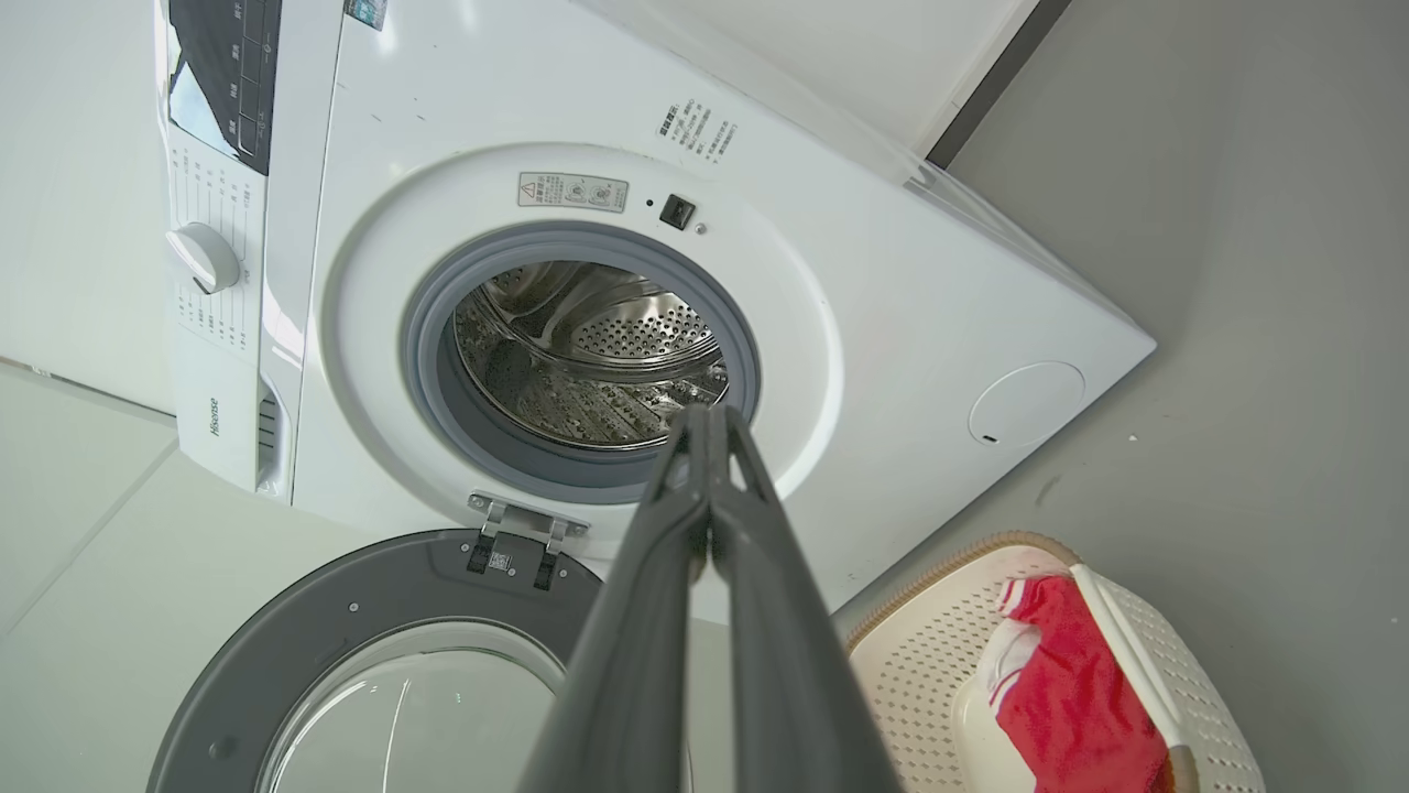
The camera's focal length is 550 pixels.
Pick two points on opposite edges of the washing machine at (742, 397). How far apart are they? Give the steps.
Physical size ≈ 90.7 cm
Edges: (176, 393), (1093, 400)
Apparent size = √((1093 − 176)² + (400 − 393)²) = 917 px
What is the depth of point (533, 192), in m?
0.413
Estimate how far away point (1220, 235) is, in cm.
50.4
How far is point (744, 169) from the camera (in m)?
0.385
